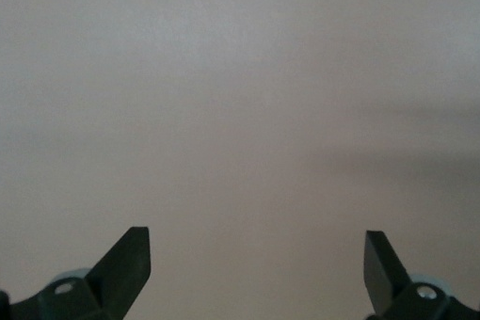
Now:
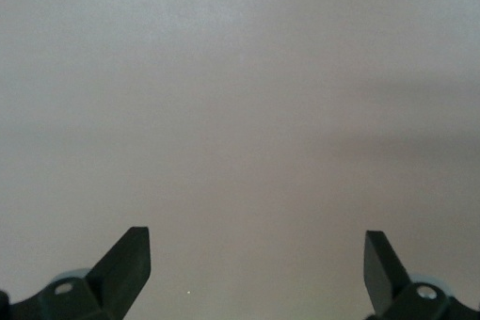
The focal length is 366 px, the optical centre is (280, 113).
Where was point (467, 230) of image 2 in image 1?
out of view
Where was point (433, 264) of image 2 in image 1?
hidden
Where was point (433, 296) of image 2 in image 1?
on the gripper
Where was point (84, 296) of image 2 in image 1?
on the gripper
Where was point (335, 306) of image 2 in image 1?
out of view
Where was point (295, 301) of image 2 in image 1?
out of view
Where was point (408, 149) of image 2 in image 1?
[426, 191]
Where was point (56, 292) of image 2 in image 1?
on the gripper
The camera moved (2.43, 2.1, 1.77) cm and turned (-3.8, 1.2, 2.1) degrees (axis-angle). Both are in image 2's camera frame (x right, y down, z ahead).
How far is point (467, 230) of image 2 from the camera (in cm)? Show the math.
Match in image 1: out of view, so can't triangulate
Depth: about 60.6 cm
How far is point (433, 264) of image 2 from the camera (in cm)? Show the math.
Match in image 1: hidden, so can't triangulate
Depth: about 62.1 cm
